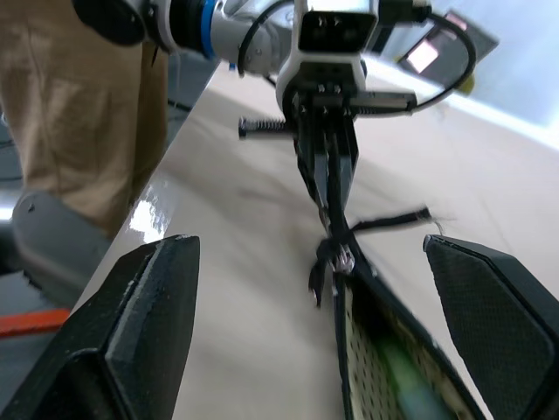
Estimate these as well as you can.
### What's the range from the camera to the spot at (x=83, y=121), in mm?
508 mm

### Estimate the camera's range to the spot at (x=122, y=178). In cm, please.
60.1 cm

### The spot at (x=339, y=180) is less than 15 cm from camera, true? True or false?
false

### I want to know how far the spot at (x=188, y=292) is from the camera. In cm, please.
8.8 cm

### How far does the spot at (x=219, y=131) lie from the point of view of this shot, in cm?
39.4 cm

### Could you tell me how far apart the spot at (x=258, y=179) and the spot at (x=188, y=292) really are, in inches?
10.4 in

